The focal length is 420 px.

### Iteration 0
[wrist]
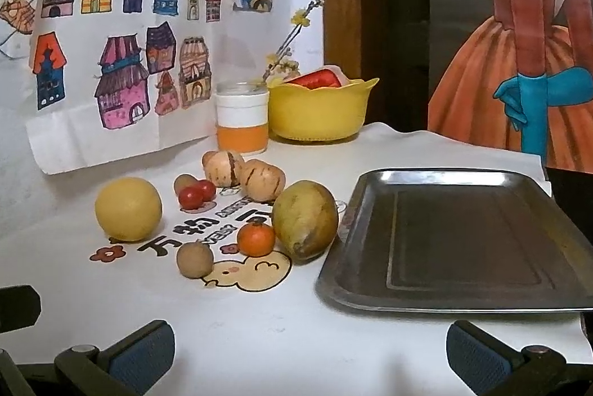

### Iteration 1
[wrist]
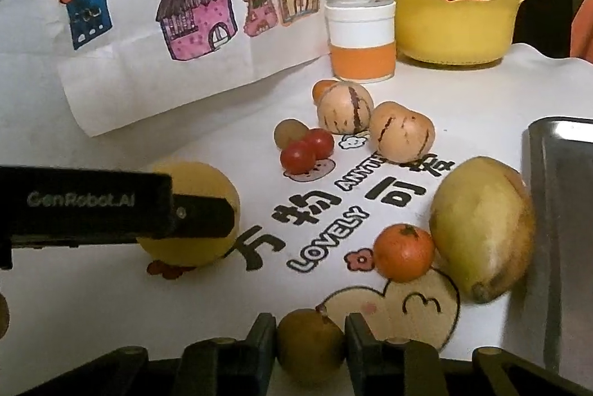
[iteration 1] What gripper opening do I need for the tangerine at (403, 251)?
3.0 cm.
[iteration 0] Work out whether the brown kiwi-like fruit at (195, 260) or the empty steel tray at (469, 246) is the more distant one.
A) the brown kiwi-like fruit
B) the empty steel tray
B) the empty steel tray
